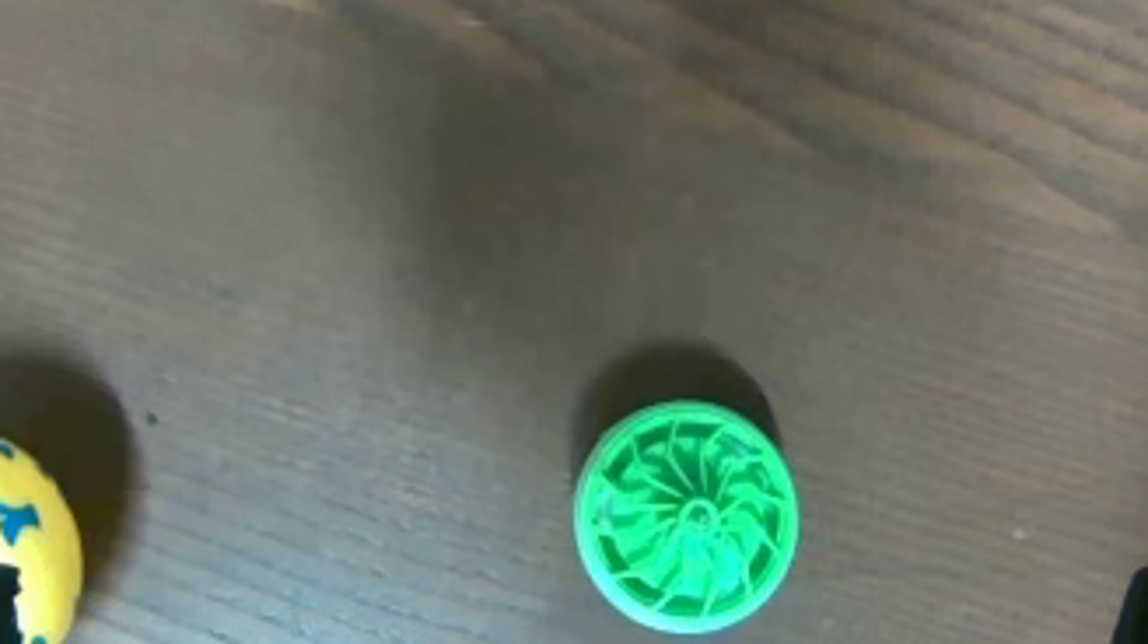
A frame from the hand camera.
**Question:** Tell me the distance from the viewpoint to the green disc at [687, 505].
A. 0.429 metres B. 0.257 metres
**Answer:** B

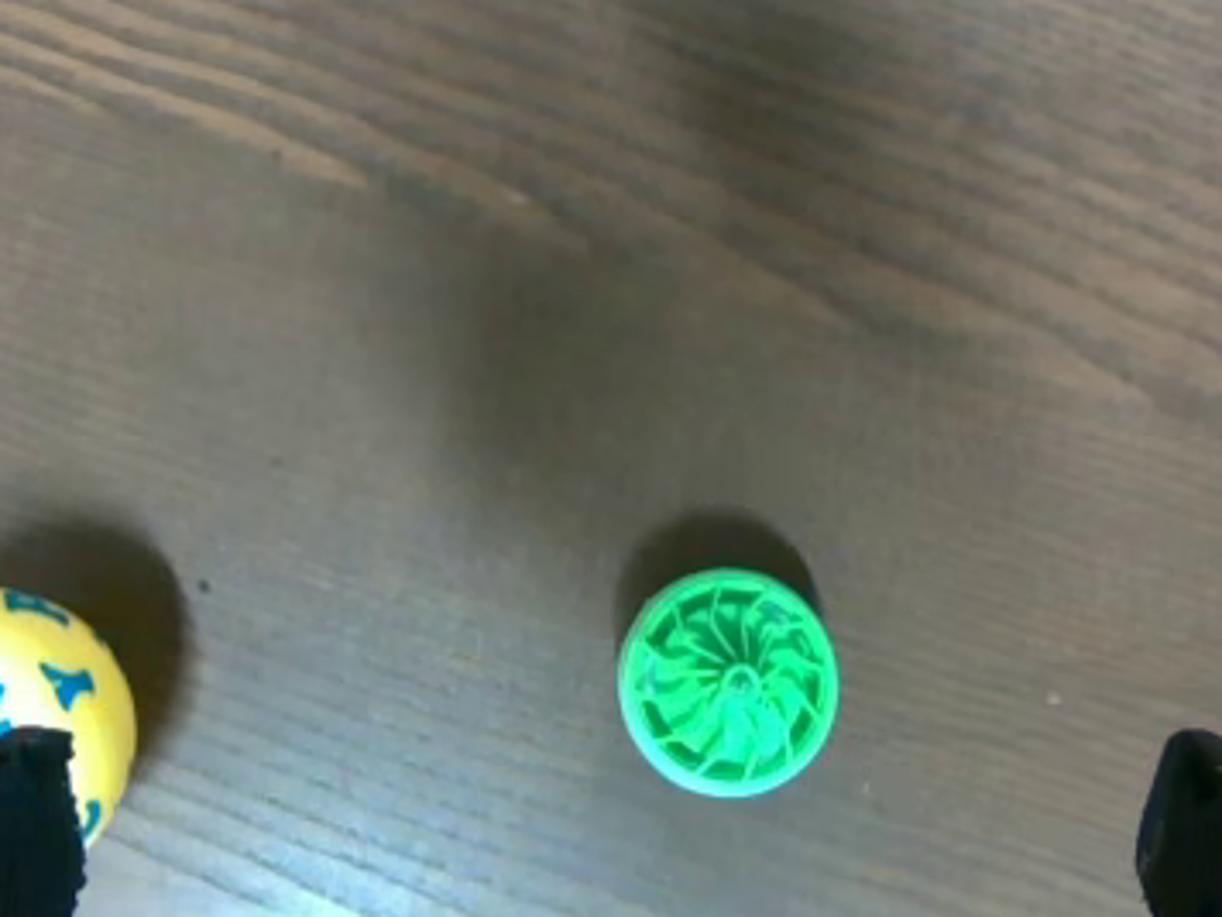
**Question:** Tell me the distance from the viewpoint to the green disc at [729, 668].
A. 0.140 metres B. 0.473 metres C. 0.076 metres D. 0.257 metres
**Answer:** D

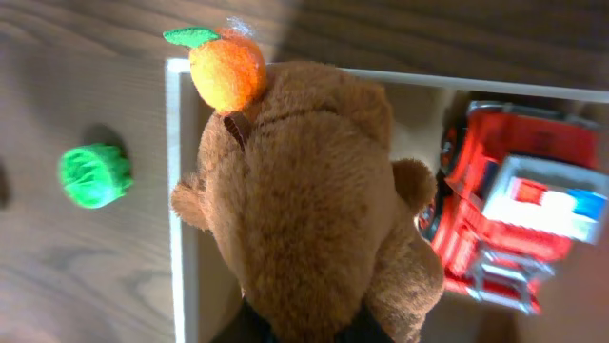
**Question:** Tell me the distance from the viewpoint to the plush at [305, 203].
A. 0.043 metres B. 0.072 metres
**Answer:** B

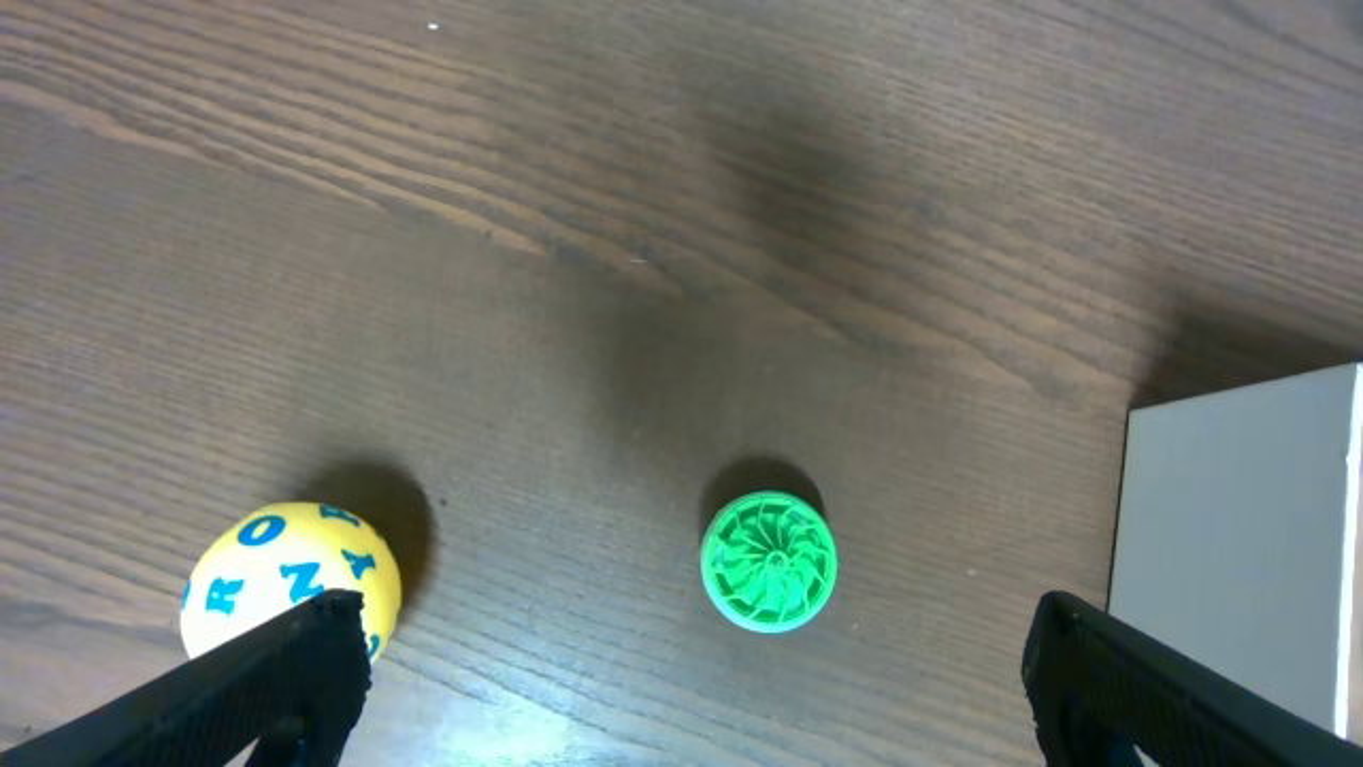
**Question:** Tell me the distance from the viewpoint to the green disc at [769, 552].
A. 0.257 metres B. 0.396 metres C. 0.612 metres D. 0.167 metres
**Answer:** A

